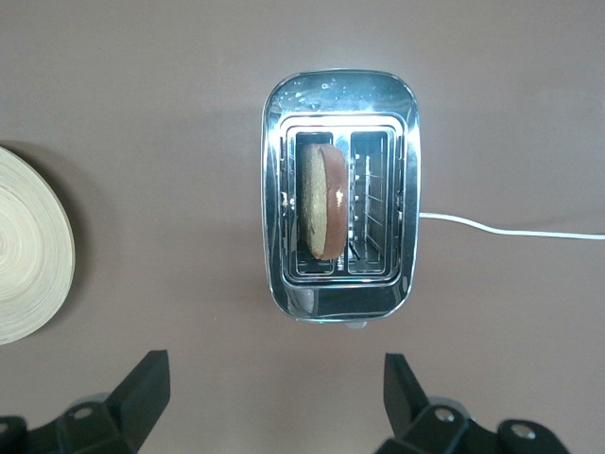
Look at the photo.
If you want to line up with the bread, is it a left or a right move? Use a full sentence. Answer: From the hand's current position, the bread is to the right.
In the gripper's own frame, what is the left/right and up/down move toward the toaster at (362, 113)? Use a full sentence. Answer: The planar move that aligns the end effector with the toaster is 6.6 cm to the right and 14.6 cm up.
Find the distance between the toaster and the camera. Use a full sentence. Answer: From where the picture was taken, the toaster is about 34.1 cm away.
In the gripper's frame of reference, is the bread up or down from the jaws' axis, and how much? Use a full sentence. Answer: For the arm to point straight at the bread, its up/down shift in the gripper's own frame is 7.9 cm up.
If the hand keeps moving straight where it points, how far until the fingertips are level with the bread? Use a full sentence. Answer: To be level with the bread, the gripper must still advance 15.4 cm.
